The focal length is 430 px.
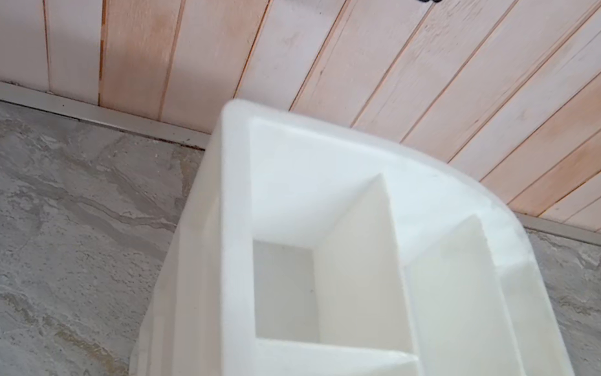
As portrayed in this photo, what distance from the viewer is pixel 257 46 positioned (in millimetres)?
435

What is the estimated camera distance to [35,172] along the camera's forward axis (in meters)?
0.37

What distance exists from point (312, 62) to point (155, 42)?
152 millimetres

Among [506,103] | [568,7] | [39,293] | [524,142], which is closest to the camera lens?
[39,293]

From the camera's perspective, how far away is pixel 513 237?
213mm

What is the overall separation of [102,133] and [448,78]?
0.35 m

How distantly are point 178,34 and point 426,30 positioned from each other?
230 millimetres

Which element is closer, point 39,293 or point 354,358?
point 354,358

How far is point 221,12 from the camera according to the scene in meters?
0.41

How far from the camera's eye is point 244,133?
14.4 centimetres

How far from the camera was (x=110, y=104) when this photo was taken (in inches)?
17.98

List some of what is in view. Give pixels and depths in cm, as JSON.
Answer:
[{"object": "white organizer", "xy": [372, 277], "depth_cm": 18.1}]

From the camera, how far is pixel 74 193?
374mm

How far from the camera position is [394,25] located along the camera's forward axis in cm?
44.1

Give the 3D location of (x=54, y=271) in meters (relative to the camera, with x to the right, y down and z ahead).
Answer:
(-0.203, 0.064, 0.329)

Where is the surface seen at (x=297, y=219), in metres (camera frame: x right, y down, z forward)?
(-0.003, 0.014, 0.198)

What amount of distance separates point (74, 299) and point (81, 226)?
0.06 meters

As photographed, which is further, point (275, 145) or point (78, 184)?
point (78, 184)
